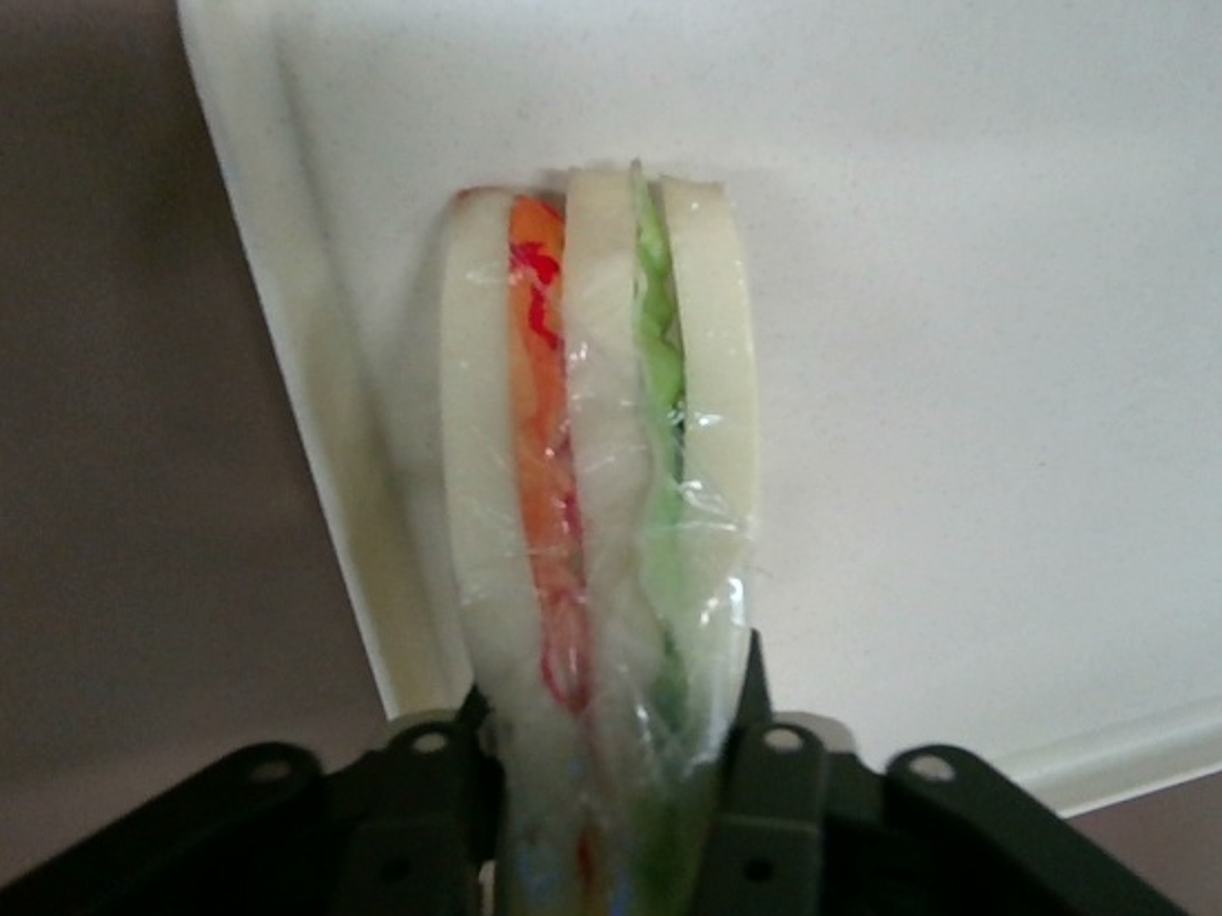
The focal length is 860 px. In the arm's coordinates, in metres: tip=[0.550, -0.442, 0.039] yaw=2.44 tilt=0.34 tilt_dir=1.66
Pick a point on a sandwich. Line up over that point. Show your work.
Sandwich: at (597, 495)
Where the gripper would land: (604, 567)
Error right in the picture ≈ -0.008 m
Error up in the picture ≈ 0.052 m
Picture right, in the arm's axes = (cos(yaw), sin(yaw)) = (cos(2.44), sin(2.44)) = (-0.764, 0.645)
Picture up, in the arm's axes = (-sin(yaw), cos(yaw)) = (-0.645, -0.764)
Move = error right · picture right + error up · picture up = -0.008 · (-0.764, 0.645) + 0.052 · (-0.645, -0.764) = (-0.027, -0.045) m
Target = tip + move = (0.550, -0.442) + (-0.027, -0.045) = (0.523, -0.487) m
Distance to move = √((-0.027)² + (-0.045)²) = 0.052 m
Lined up already (within 0.02 m)? 0.052 ≥ 0.02, so no
